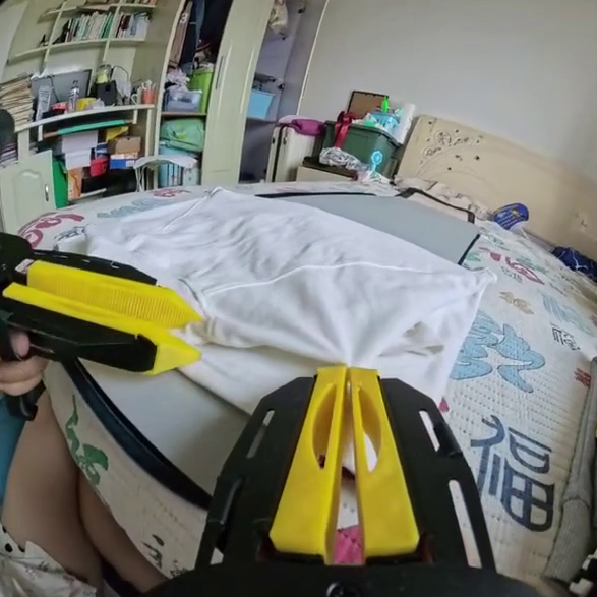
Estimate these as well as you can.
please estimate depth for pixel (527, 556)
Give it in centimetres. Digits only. 11.2
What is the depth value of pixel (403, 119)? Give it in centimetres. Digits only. 270.8
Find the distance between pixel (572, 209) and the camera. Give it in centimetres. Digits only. 191.4
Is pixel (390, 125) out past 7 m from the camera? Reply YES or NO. NO
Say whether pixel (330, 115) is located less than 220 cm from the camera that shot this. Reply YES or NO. NO
